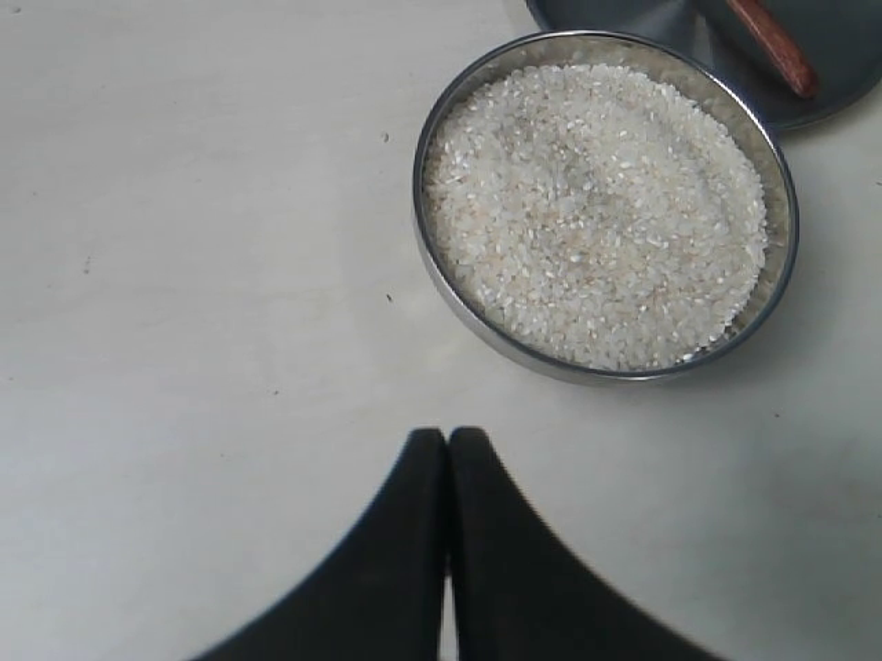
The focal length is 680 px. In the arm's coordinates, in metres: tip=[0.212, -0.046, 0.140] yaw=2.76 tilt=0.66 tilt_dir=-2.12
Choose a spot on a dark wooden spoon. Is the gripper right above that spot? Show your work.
Dark wooden spoon: pixel (772, 46)
Spot straight below the gripper: (391, 493)
Gap right in the image: about 0.180 m
Gap up in the image: about 0.211 m
Image right, in the arm's axes = (cos(yaw), sin(yaw)) = (cos(2.76), sin(2.76)) = (-0.928, 0.372)
Image up, in the arm's axes = (-sin(yaw), cos(yaw)) = (-0.372, -0.928)
Move = gap right * image right + gap up * image up = 0.180 * (-0.928, 0.372) + 0.211 * (-0.372, -0.928) = (-0.246, -0.129) m
Target = tip + move = (0.212, -0.046) + (-0.246, -0.129) = (-0.034, -0.175) m
Distance to move = sqrt((-0.246)^2 + (-0.129)^2) = 0.278 m
Lined up (within 0.02 m)? 0.278 >= 0.02, so no
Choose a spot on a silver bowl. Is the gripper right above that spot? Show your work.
Silver bowl: pixel (438, 282)
Spot straight below the gripper: (391, 493)
Gap right in the image: about 0.011 m
Gap up in the image: about 0.068 m
Image right, in the arm's axes = (cos(yaw), sin(yaw)) = (cos(2.76), sin(2.76)) = (-0.928, 0.372)
Image up, in the arm's axes = (-sin(yaw), cos(yaw)) = (-0.372, -0.928)
Move = gap right * image right + gap up * image up = 0.011 * (-0.928, 0.372) + 0.068 * (-0.372, -0.928) = (-0.036, -0.059) m
Target = tip + move = (0.212, -0.046) + (-0.036, -0.059) = (0.176, -0.105) m
Distance to move = sqrt((-0.036)^2 + (-0.059)^2) = 0.069 m
Lined up (within 0.02 m)? 0.069 >= 0.02, so no
